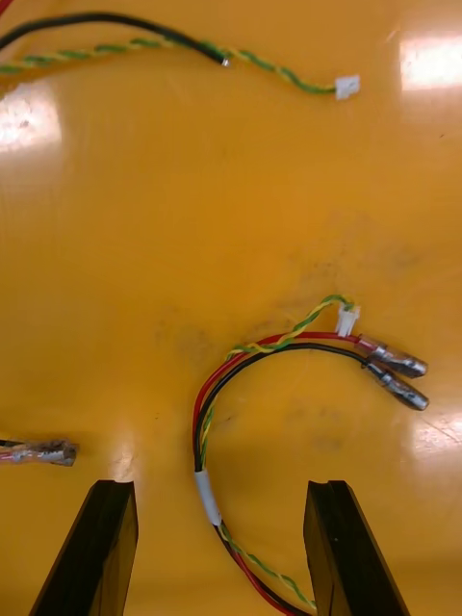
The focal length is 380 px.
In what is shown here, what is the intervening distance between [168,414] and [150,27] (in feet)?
0.362

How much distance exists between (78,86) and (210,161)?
39 millimetres

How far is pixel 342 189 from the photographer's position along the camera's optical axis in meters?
0.106

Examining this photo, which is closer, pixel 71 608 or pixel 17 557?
pixel 71 608

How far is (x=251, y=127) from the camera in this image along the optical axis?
0.101 meters

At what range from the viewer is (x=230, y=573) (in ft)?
0.479

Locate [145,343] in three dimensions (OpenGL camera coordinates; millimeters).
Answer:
(-24, -11, -119)

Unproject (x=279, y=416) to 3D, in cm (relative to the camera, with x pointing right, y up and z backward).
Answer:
(1.9, -3.6, -12.6)

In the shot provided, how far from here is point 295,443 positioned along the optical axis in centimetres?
12.9

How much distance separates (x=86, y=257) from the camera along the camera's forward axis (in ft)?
0.365

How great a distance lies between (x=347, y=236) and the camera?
109 millimetres

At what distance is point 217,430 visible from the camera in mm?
128

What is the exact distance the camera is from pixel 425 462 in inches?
5.15

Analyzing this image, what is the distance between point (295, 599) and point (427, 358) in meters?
0.110

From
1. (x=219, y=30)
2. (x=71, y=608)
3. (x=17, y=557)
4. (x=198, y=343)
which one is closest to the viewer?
(x=71, y=608)

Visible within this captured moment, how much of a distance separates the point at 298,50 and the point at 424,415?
0.116 m

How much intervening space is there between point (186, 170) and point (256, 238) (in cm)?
2.7

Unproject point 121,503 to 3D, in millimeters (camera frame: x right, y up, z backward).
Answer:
(-26, -50, -97)

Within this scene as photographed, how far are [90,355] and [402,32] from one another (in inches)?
4.89

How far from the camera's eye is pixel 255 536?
141 mm

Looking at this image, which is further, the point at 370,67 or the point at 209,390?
the point at 209,390

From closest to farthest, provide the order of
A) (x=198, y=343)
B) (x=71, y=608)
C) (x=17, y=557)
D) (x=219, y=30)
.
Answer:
(x=71, y=608), (x=219, y=30), (x=198, y=343), (x=17, y=557)

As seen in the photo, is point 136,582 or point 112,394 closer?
point 112,394
